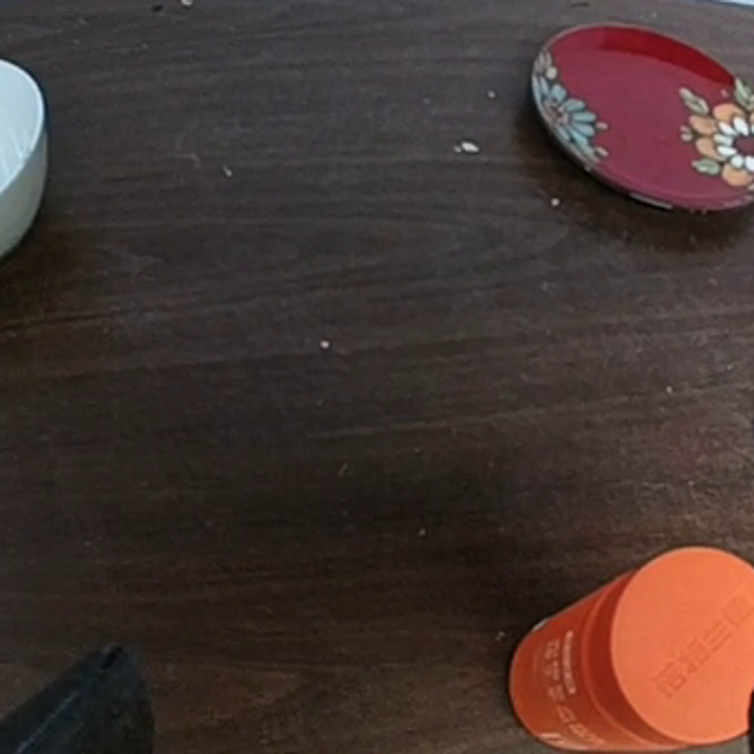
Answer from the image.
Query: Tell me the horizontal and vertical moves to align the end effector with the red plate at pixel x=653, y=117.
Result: 11.9cm right; 2.2cm up
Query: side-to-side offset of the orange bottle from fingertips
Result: 4.8cm right
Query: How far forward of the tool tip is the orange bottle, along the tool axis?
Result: around 5.0cm
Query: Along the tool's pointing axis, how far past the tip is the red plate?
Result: around 36.9cm
